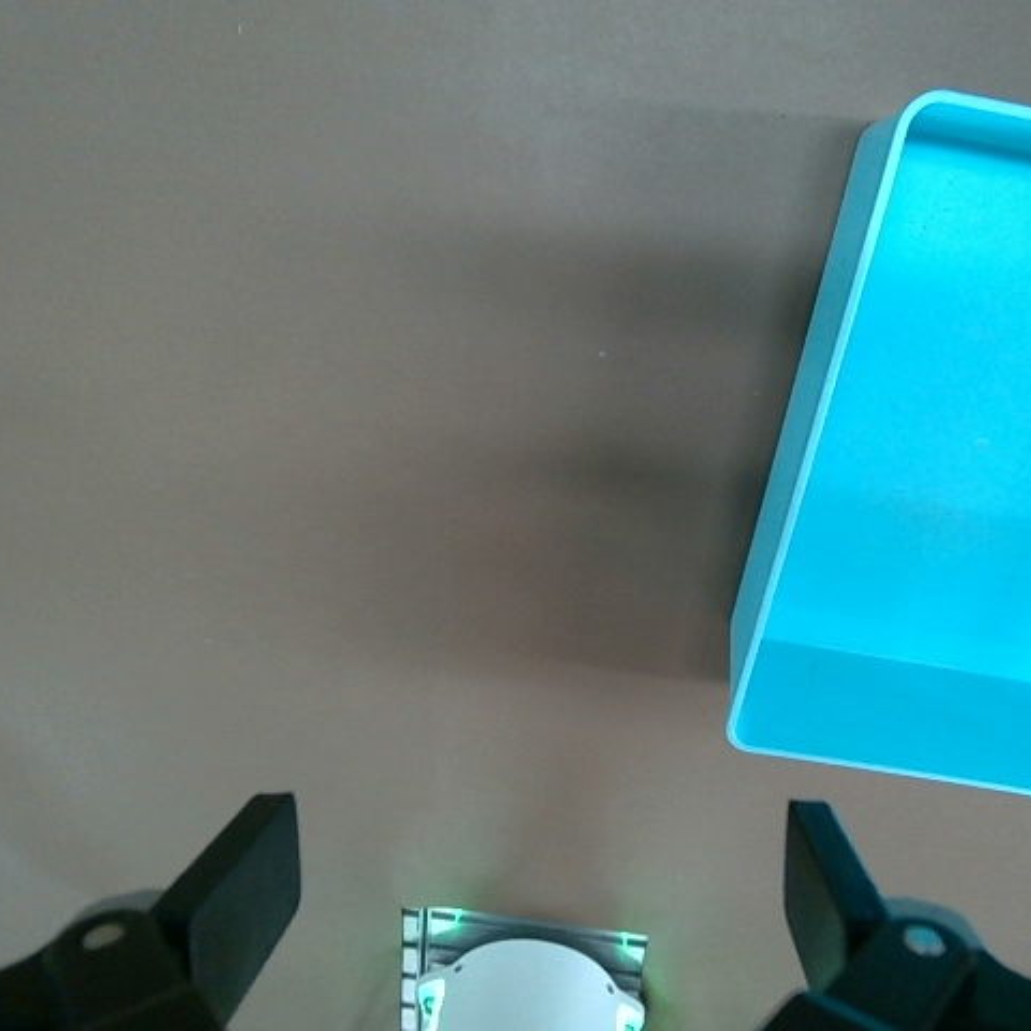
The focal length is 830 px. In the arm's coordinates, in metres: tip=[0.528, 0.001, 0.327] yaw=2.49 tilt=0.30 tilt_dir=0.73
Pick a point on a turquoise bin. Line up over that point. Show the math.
Turquoise bin: pixel (1017, 570)
Spot straight below the gripper: (612, 387)
Offset right in the picture ≈ 0.243 m
Offset up in the picture ≈ -0.110 m
Picture right, in the arm's axes = (cos(yaw), sin(yaw)) = (cos(2.49), sin(2.49)) = (-0.795, 0.606)
Picture up, in the arm's axes = (-sin(yaw), cos(yaw)) = (-0.606, -0.795)
Move = offset right × picture right + offset up × picture up = 0.243 × (-0.795, 0.606) + (-0.110) × (-0.606, -0.795) = (-0.127, 0.235) m
Goal = tip + move = (0.528, 0.001) + (-0.127, 0.235) = (0.401, 0.236) m
Length of the move = √((-0.127)² + 0.235²) = 0.267 m
Already lined up (within 0.02 m)? 0.267 ≥ 0.02, so no
